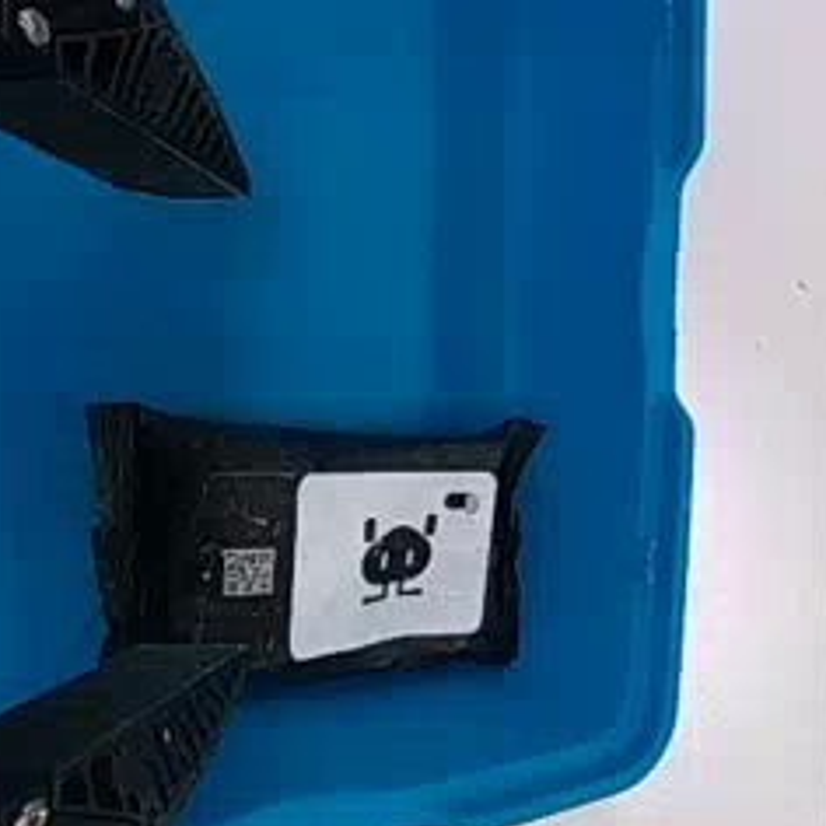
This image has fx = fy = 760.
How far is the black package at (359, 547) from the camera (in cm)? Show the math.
Actual span ≈ 13.2 cm
Edge pixels: (97, 536), (517, 554)
Span in the image = √((517 − 97)² + (554 − 536)²) = 420 px
Distance = focal length × actual span ÷ span in the image = 760 × 13.2 ÷ 420 = 23.9 cm
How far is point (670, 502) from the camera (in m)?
0.245
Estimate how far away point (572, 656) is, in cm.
26.3
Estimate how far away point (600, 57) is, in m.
0.264
